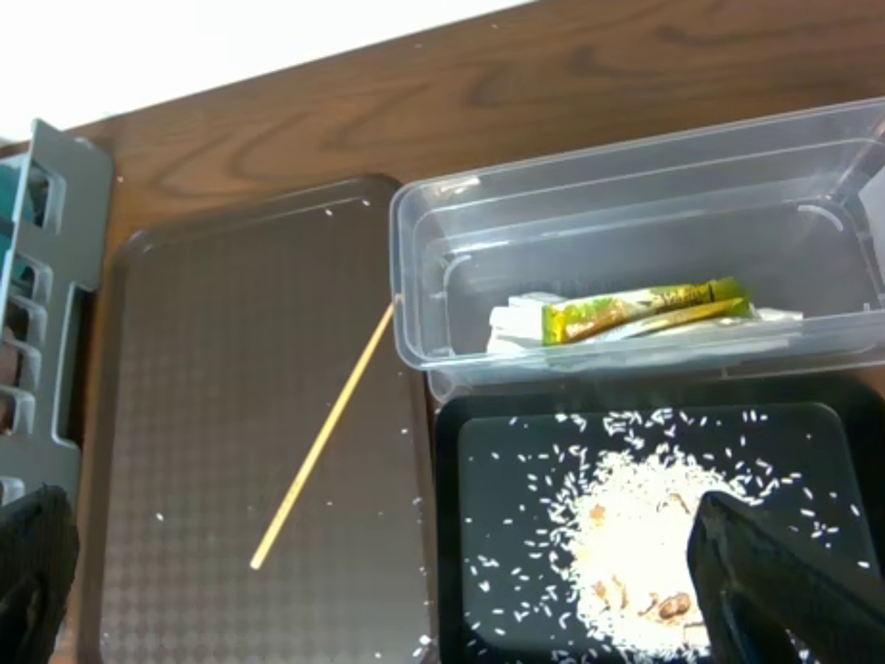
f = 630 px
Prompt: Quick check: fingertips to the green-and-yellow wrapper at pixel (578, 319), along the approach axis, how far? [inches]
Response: 12.5 inches

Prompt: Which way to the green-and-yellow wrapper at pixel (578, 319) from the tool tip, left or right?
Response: right

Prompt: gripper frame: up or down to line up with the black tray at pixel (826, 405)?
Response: down

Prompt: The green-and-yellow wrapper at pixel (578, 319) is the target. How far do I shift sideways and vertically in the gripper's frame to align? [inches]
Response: 5.4 inches to the right, 4.3 inches down

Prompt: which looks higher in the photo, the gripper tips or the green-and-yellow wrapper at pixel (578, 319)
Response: the green-and-yellow wrapper at pixel (578, 319)

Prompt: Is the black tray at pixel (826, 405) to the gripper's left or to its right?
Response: right

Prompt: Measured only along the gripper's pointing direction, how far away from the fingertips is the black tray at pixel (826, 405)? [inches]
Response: 10.4 inches

